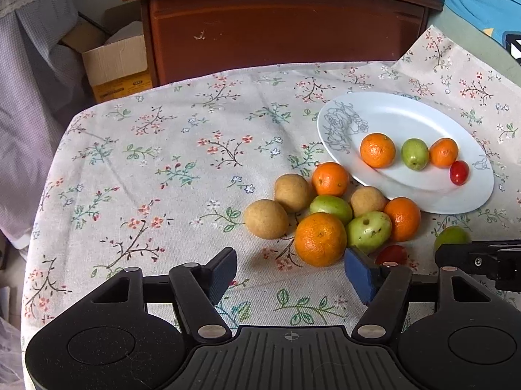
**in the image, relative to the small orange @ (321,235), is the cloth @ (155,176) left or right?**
Left.

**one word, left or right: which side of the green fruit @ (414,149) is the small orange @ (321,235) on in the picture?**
Left.

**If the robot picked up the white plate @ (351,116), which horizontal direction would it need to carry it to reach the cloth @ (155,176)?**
Left.

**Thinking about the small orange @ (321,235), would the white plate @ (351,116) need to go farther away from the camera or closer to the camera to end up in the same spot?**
Closer.

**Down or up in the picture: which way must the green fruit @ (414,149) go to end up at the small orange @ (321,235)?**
Down.

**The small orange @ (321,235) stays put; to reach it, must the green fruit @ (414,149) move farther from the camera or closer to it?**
Closer.

